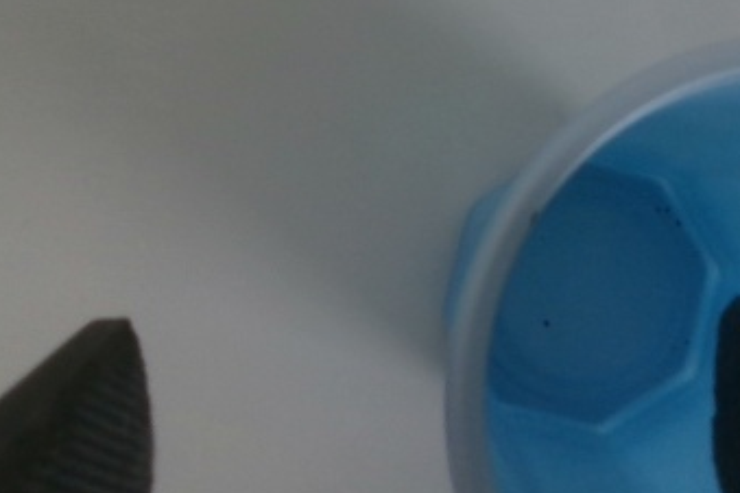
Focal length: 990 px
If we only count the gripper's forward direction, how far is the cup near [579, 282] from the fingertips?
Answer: 5.7 centimeters
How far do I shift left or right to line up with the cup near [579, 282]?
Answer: 2.7 centimeters to the right
